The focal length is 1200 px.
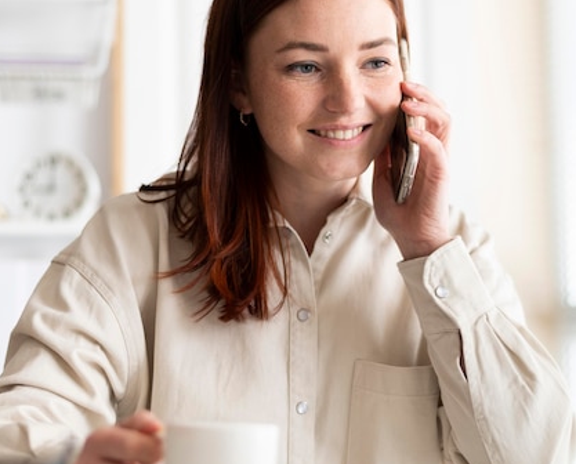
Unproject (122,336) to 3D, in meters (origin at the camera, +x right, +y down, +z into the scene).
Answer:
(-0.21, 0.13, 1.51)

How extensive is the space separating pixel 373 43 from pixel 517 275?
1.78 metres

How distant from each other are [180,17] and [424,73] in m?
0.65

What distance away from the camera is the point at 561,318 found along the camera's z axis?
10.4ft

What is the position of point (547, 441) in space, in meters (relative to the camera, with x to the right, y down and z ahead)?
(0.31, 0.25, 1.42)

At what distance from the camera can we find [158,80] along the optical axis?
310cm

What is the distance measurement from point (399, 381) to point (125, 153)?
1648 millimetres

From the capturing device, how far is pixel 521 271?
3.23 meters

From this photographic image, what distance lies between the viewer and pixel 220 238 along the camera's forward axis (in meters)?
1.59

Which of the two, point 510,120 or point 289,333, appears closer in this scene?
point 289,333

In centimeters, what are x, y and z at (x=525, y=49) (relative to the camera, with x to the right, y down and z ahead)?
(65, -50, 328)

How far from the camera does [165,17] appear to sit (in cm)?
313

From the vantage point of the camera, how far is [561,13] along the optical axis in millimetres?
3192

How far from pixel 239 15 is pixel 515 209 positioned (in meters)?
1.74

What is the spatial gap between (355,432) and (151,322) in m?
0.30

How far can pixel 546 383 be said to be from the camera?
1437mm

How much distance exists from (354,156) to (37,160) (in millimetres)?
1622

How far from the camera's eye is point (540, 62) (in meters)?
3.29

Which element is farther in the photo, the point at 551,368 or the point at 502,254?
the point at 502,254

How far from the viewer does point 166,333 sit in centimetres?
154
